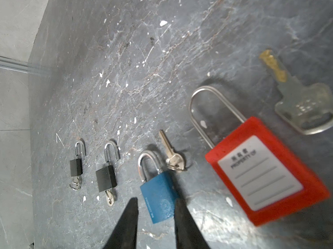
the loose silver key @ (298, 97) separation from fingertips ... 104 mm
